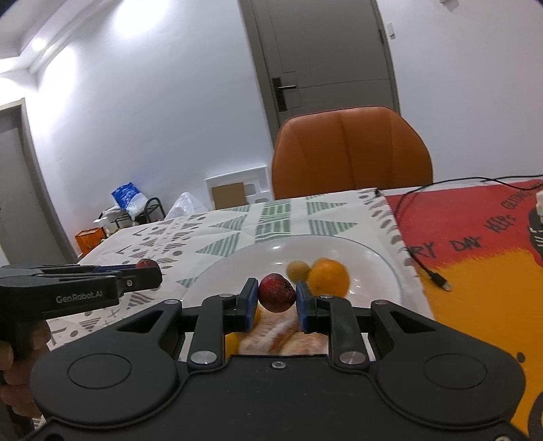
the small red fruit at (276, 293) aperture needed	2 centimetres
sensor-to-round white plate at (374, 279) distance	22 centimetres
